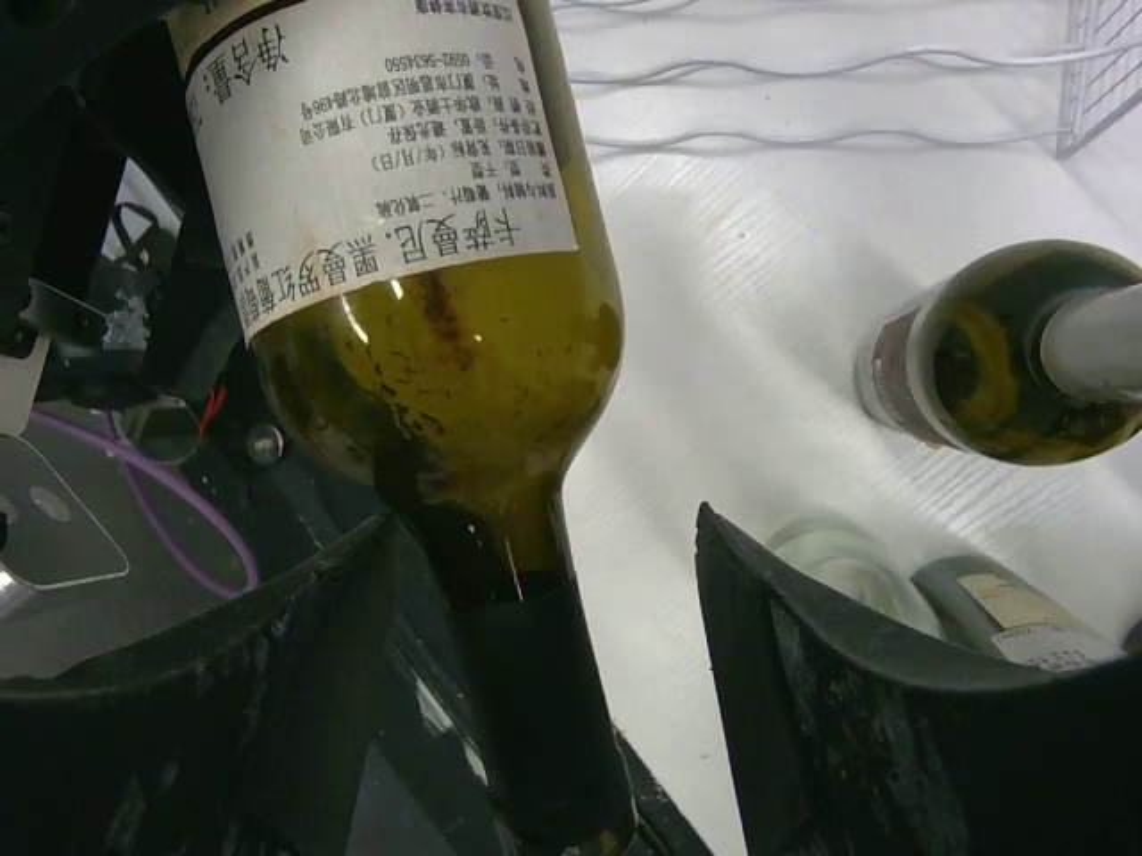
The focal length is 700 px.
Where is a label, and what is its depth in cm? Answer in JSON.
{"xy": [375, 138], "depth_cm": 10.6}
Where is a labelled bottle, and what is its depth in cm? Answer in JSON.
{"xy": [830, 551], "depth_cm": 41.4}
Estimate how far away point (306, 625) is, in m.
0.095
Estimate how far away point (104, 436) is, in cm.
54.6
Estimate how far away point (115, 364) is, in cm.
40.6
